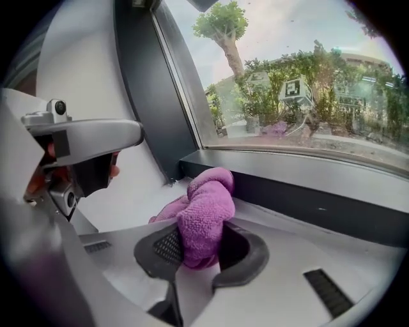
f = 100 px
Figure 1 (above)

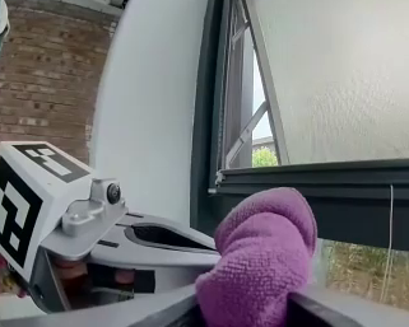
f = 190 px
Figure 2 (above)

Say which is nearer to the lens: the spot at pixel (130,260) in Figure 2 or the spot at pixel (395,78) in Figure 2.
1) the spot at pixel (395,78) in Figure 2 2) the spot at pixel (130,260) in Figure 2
2
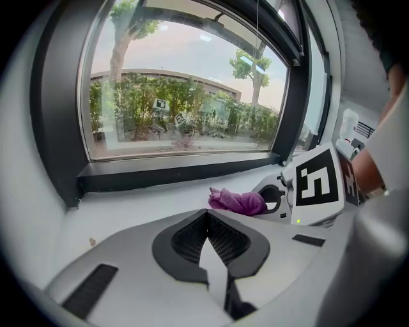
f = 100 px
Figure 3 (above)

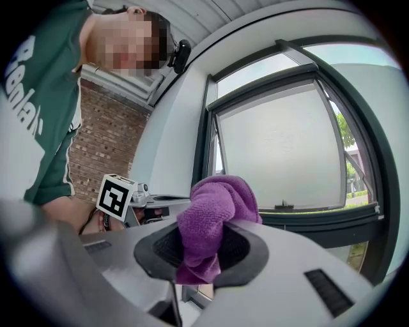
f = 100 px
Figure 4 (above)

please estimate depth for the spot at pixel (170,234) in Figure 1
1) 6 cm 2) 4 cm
1
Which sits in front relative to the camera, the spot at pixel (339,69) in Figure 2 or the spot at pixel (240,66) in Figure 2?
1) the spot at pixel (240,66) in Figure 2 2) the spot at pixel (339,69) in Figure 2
2
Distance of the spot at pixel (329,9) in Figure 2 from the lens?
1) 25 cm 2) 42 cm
2
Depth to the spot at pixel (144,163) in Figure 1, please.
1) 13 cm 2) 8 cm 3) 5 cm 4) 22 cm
4
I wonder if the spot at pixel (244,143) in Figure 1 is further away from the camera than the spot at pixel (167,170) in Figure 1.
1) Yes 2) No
2
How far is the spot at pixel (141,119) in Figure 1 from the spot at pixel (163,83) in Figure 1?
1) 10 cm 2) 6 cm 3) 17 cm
1
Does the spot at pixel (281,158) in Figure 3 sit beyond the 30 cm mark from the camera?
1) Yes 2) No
1
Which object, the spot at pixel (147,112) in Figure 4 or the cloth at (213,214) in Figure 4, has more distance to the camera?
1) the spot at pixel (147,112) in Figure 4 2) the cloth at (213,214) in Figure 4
1
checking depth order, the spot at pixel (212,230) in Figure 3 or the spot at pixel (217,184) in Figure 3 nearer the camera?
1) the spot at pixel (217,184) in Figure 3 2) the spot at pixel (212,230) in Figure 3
2
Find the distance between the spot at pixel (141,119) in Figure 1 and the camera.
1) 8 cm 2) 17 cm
2
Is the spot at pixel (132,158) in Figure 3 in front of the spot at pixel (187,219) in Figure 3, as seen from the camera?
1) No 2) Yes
1
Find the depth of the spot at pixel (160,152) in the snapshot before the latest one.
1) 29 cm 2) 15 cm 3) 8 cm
1
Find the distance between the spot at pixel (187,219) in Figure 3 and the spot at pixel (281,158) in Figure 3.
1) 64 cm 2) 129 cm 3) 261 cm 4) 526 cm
1
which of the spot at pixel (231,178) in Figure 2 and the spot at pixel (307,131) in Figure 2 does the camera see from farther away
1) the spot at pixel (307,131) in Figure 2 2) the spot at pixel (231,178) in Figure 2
1
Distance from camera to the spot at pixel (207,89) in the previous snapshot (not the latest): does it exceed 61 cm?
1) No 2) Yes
1
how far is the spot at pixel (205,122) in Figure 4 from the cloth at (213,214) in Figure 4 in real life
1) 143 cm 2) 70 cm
2
